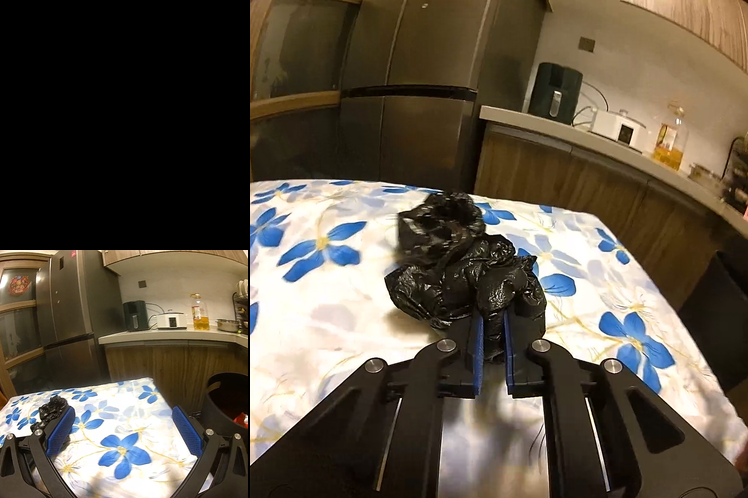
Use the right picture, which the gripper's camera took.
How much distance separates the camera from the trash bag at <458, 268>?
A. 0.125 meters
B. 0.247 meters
A
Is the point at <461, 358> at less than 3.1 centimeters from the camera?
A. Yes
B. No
B
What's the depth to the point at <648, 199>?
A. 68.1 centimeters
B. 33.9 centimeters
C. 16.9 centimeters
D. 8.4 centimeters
A
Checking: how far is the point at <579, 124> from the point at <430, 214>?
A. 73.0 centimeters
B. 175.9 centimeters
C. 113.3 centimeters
C
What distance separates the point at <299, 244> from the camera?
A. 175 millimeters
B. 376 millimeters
A
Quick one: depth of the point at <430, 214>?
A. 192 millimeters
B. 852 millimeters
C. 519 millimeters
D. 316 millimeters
A
